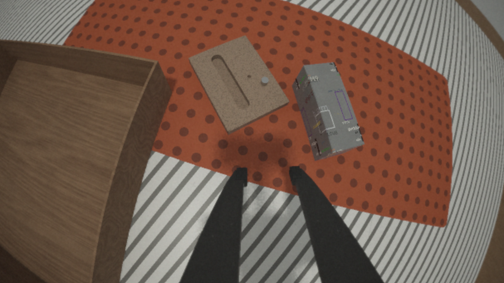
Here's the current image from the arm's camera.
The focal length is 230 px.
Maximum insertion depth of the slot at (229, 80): 0.8 centimeters
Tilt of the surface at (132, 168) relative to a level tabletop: 90 deg
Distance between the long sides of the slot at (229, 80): 1.3 centimeters
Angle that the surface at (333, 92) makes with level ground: 0 deg
